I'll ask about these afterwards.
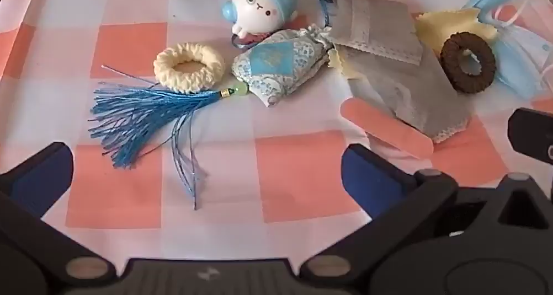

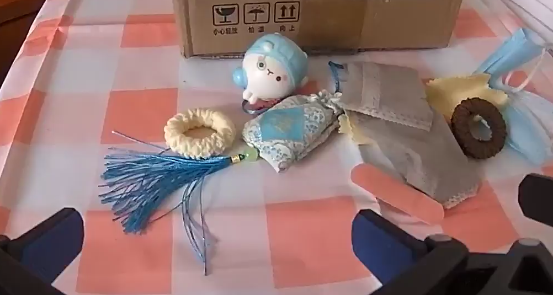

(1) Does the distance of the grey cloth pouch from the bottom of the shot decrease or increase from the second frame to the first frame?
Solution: Increase.
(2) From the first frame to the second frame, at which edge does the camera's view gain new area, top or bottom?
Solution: Top.
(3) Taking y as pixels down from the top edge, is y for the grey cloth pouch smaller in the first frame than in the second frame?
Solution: Yes.
